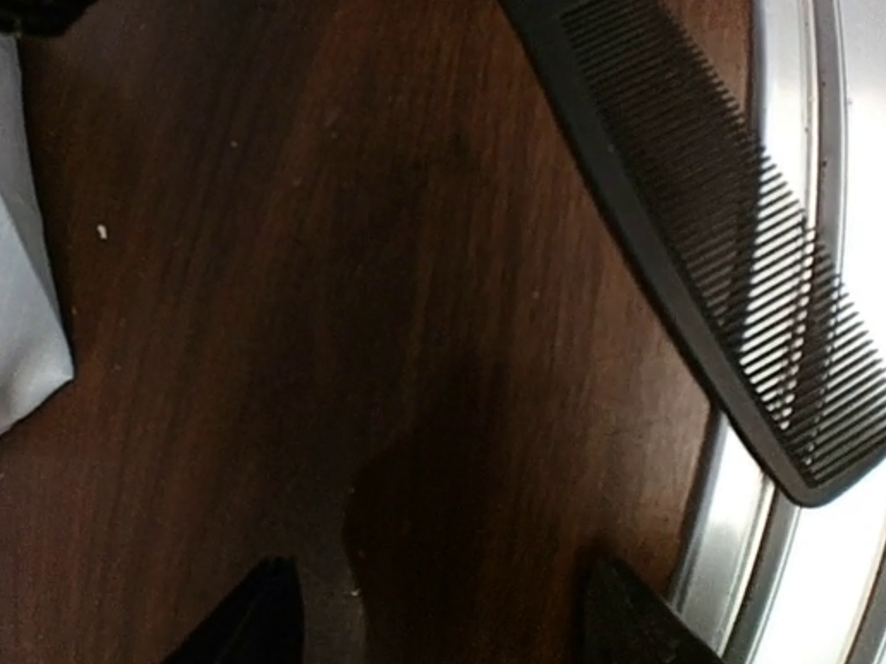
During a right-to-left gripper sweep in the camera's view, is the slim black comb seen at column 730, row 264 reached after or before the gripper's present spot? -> before
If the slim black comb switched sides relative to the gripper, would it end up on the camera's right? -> no
